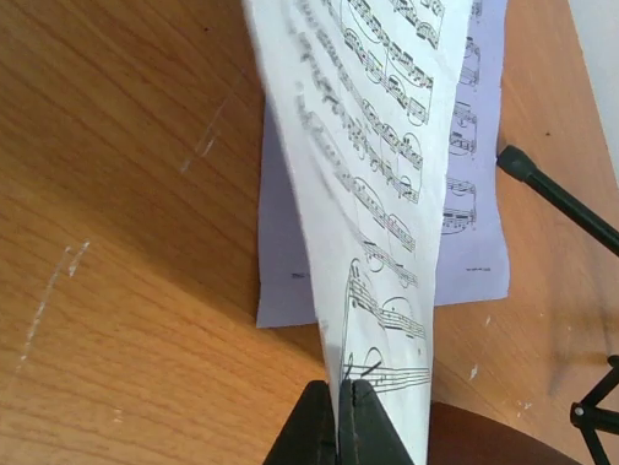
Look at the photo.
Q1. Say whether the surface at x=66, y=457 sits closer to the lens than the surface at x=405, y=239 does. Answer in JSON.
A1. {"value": true}

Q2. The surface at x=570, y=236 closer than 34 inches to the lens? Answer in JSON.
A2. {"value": true}

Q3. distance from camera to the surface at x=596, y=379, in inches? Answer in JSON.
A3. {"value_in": 22.3}

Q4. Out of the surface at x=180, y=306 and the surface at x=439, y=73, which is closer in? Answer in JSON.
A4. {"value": "surface at x=180, y=306"}

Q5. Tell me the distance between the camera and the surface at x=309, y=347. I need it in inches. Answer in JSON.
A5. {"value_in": 8.0}

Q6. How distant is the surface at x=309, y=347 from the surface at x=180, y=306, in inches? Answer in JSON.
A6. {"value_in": 2.6}

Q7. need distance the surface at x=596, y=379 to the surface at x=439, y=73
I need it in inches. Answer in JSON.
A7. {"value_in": 19.2}

